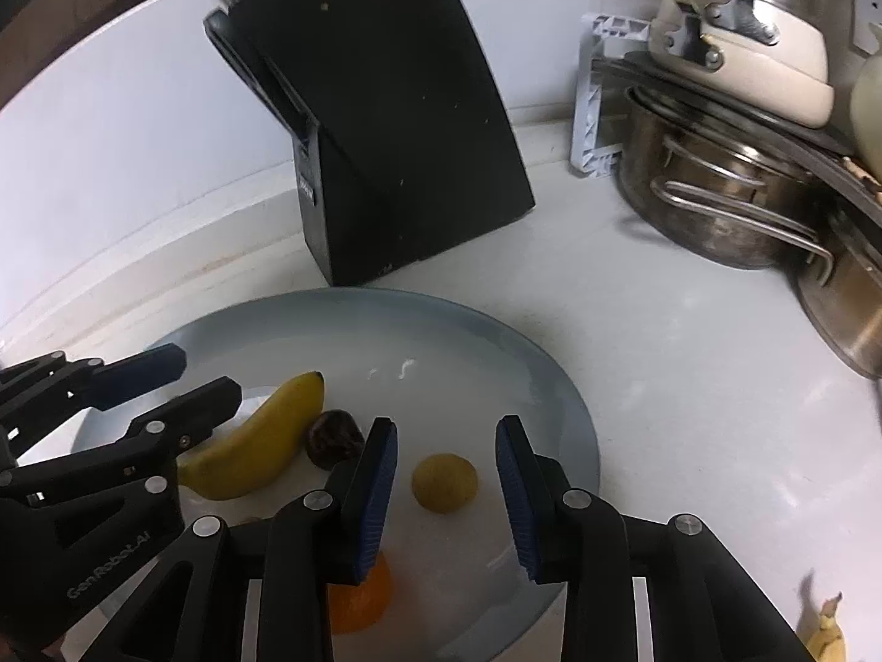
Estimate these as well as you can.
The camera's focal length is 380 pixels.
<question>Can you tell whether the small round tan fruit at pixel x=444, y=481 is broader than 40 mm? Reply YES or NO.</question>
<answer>NO.</answer>
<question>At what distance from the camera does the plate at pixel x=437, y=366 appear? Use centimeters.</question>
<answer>20.1 cm.</answer>
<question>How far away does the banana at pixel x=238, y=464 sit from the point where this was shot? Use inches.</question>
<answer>5.8 in.</answer>
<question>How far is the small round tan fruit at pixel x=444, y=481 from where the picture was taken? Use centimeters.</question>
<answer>14.4 cm.</answer>
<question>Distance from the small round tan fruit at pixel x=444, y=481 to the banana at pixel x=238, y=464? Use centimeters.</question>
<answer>9.3 cm.</answer>
